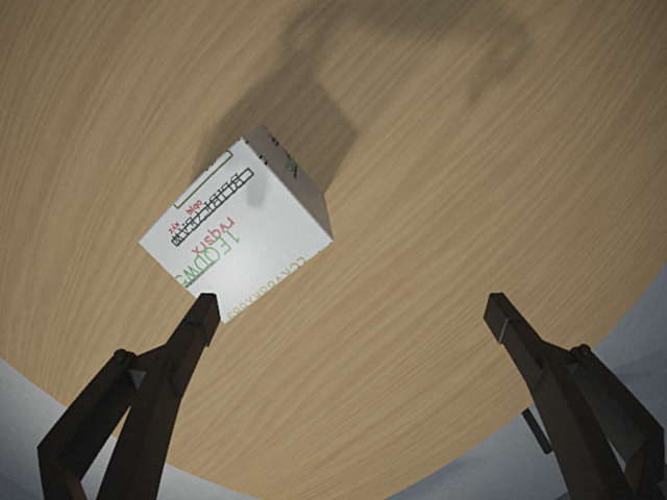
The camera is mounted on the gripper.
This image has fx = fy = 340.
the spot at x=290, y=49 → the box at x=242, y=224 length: 13.9 centimeters
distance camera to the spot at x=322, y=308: 30.9 centimeters
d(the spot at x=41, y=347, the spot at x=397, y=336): 43.6 centimeters
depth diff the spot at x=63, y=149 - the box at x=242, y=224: 5.0 centimeters
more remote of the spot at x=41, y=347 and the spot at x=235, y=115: The spot at x=41, y=347
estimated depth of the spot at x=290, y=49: 21.5 centimeters
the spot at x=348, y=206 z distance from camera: 27.0 centimeters
